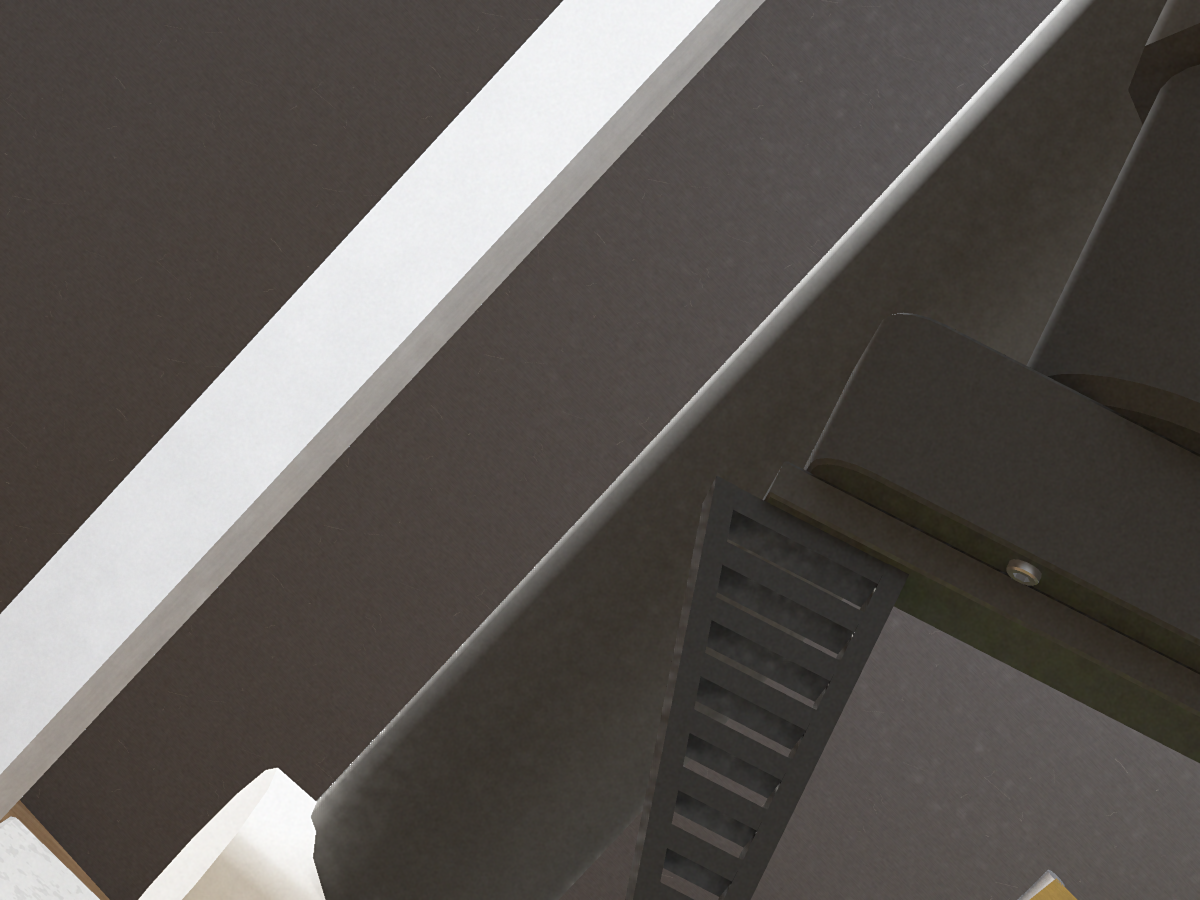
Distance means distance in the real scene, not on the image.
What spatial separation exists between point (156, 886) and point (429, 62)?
2223mm

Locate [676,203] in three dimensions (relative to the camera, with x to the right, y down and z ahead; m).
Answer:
(0.067, -0.217, 3.119)

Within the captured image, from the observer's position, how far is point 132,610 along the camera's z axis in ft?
6.425

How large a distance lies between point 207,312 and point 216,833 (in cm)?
228.0

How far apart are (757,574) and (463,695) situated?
17.98 inches

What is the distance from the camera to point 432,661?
3.182m

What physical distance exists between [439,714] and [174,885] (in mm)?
90

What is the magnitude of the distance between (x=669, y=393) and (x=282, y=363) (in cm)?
121.5

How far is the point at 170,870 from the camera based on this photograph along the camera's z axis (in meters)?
1.010

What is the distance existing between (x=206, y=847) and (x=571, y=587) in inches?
5.06

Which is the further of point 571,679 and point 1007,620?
point 571,679

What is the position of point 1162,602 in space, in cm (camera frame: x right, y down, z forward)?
(7.9, 2.1, 49.6)

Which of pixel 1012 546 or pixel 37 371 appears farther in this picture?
pixel 37 371

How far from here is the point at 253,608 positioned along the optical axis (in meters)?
3.228

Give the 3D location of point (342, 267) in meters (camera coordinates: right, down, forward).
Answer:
(-0.139, -0.099, 1.917)

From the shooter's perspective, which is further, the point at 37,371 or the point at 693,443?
the point at 37,371

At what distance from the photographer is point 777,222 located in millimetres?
3094

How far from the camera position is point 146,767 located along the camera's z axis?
3.257m

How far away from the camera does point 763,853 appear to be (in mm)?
491

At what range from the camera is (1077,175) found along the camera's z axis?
924 mm

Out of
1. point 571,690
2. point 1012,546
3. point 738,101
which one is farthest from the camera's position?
point 738,101

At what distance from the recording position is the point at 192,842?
3.336 ft

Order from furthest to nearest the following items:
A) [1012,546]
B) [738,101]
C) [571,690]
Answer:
1. [738,101]
2. [571,690]
3. [1012,546]
